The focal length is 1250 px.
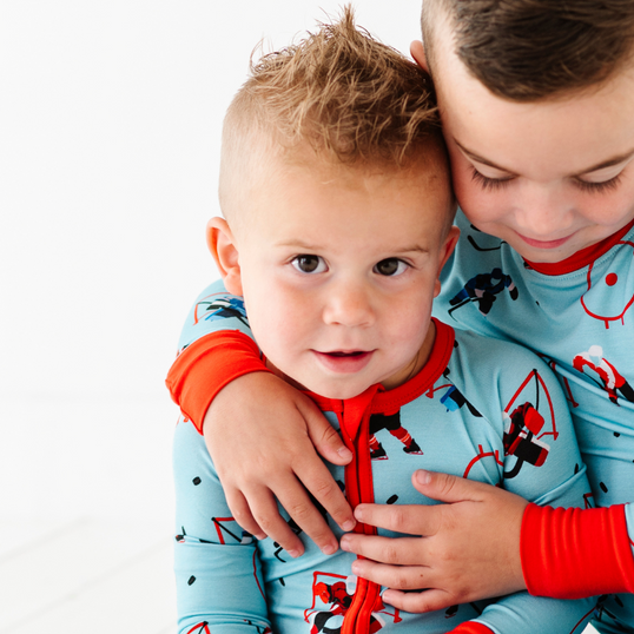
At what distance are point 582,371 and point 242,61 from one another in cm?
121

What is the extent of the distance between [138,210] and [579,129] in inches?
55.2

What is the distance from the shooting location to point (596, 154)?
0.84 m

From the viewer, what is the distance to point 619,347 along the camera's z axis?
96cm

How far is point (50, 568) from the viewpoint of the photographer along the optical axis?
1744 millimetres

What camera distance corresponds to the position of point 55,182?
7.07ft

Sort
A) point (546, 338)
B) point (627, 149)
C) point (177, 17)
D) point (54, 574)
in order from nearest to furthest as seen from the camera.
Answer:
1. point (627, 149)
2. point (546, 338)
3. point (54, 574)
4. point (177, 17)

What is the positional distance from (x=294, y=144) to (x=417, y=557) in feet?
1.03

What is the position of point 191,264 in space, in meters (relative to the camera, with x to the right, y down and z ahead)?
(-0.21, -0.09, 2.16)

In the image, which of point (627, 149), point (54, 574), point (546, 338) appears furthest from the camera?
point (54, 574)

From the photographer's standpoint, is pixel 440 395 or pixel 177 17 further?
pixel 177 17

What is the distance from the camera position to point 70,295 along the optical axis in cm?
220

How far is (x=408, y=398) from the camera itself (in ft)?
3.16

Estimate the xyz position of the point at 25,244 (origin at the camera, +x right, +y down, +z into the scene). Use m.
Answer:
(-0.49, -0.12, 2.18)

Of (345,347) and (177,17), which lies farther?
(177,17)

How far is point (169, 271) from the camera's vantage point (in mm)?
2161

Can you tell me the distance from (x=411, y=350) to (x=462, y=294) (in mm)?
168

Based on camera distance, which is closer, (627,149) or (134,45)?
(627,149)

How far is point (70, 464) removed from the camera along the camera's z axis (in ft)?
7.19

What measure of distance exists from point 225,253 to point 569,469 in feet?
1.03

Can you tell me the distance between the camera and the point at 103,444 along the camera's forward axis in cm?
219

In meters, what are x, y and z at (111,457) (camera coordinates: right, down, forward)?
(-0.35, 0.24, 2.19)

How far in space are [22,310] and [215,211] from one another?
1.24 feet
